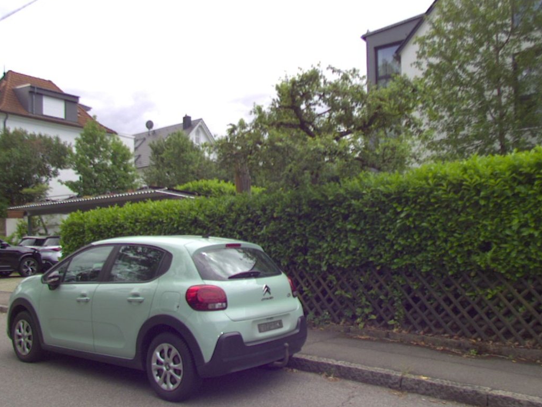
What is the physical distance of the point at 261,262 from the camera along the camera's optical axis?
18.7 feet

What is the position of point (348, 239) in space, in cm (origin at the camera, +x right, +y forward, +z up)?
(108, 751, -49)

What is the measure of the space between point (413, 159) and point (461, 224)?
1.83 m

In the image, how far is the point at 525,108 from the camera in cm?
1342

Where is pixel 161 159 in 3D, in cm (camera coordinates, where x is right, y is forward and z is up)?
(-896, 4333, 344)

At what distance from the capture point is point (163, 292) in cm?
473

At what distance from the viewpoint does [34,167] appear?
30148 millimetres

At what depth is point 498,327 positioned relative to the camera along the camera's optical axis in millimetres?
6121

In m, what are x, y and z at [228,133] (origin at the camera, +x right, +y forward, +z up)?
(-0.77, 9.64, 1.23)

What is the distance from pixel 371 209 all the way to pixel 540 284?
2.22 metres

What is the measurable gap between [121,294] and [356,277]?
11.5 feet

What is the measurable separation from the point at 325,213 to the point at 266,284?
293cm

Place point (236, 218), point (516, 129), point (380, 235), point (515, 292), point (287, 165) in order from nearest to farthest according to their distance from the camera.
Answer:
point (515, 292) < point (380, 235) < point (236, 218) < point (287, 165) < point (516, 129)

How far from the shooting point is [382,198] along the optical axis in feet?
23.9

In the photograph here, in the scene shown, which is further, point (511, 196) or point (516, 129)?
point (516, 129)

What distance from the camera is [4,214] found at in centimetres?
2885

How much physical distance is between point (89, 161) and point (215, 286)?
2664cm

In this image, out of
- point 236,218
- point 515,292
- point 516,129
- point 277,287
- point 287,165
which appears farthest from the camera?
point 516,129

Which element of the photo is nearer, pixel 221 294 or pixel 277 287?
pixel 221 294

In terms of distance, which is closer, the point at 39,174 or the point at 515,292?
the point at 515,292

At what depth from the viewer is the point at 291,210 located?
26.8 ft

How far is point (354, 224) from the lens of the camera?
746 centimetres

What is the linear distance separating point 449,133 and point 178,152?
101 feet
